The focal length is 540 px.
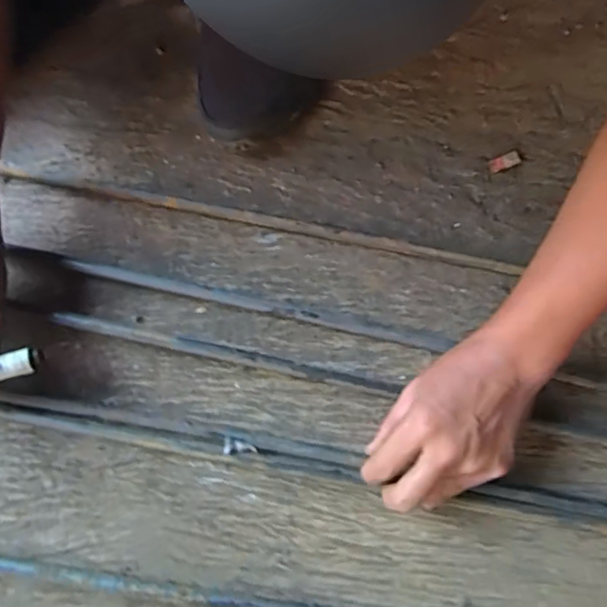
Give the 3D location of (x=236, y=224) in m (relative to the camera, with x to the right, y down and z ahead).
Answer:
(-0.058, -0.068, 0.463)

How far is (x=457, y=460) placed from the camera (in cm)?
34.3

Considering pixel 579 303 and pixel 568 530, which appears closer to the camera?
pixel 579 303

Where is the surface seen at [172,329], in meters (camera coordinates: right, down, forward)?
(-0.107, 0.021, 0.440)

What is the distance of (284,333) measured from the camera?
440 mm

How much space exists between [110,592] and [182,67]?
438 mm

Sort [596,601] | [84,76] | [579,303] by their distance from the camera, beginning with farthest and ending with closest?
[84,76] > [596,601] > [579,303]

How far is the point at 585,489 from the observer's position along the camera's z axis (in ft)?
1.355

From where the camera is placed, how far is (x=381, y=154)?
479 mm

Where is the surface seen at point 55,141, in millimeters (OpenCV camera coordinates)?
(-219, -143, 476)

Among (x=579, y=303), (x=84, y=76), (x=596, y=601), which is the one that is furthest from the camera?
(x=84, y=76)

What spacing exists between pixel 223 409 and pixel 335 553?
5.41 inches

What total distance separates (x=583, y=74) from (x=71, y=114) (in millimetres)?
470

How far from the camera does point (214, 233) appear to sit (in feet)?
1.515

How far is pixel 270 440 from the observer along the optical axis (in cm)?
41.0

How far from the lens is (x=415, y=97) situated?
0.491 metres

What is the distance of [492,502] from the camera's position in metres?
0.403

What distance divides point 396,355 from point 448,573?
0.168 meters

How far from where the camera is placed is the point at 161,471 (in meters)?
0.410

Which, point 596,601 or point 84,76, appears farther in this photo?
point 84,76

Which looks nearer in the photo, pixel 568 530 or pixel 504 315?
pixel 504 315

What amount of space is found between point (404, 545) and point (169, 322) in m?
0.254

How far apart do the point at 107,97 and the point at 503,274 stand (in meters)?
0.384
